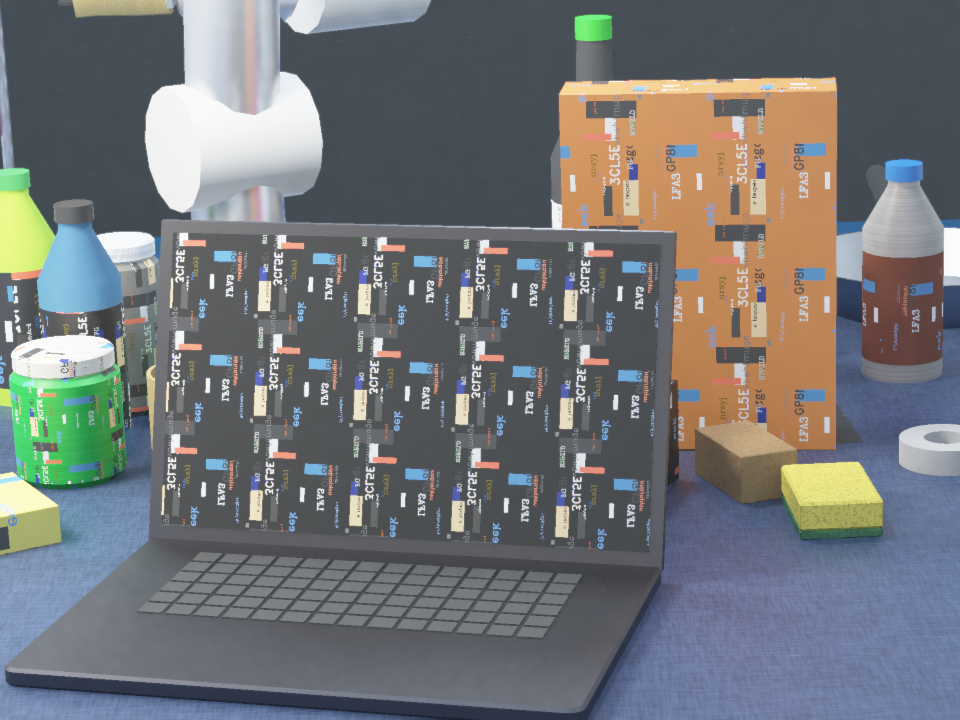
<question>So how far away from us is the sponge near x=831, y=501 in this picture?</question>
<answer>Roughly 1.70 metres.</answer>
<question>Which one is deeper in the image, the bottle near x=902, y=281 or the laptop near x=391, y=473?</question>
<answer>The bottle, I'd say.</answer>
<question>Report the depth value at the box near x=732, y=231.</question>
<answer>That's 1.86 metres.</answer>
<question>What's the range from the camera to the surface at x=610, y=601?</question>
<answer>Roughly 1.57 metres from the viewpoint.</answer>
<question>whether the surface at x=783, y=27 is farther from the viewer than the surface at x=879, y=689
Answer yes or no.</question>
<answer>Yes</answer>
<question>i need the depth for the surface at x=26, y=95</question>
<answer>Its depth is about 5.52 metres.</answer>
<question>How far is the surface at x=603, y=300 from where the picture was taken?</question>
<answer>It's about 1.64 metres away.</answer>
